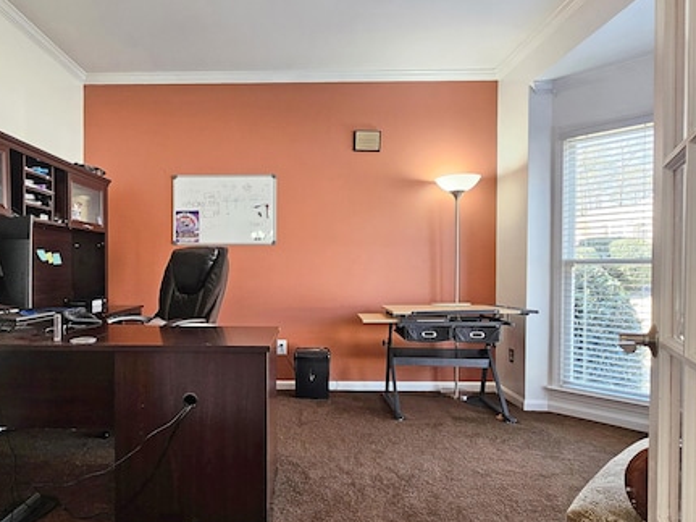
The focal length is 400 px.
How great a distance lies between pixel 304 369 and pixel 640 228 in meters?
2.46

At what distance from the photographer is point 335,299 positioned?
340cm

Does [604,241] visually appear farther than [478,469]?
Yes

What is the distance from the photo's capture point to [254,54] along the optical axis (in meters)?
2.99

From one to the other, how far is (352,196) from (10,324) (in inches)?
99.6

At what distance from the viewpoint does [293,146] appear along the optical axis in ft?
10.9

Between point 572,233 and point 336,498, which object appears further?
point 572,233

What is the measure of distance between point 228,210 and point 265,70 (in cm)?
120

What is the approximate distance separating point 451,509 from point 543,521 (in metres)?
0.37

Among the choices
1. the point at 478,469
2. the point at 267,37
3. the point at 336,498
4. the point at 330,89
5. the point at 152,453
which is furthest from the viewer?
the point at 330,89

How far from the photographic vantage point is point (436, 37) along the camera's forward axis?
2.97 metres

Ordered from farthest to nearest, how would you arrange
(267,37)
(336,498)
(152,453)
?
(267,37)
(336,498)
(152,453)

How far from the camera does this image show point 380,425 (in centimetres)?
271

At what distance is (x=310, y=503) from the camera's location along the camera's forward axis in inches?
70.3

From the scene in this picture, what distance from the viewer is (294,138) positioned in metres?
3.33

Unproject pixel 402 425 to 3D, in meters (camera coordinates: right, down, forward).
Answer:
(0.33, 1.10, 2.73)

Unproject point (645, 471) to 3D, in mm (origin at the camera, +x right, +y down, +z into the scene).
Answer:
(725, 527, 1124)

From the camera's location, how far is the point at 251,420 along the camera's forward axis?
1.51 meters

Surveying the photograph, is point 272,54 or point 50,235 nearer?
point 50,235

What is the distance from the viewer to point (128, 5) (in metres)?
2.32

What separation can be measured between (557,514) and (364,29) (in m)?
2.95

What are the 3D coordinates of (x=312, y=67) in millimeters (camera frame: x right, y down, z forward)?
(-320, -1574, 3242)

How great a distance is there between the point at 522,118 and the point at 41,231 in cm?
348
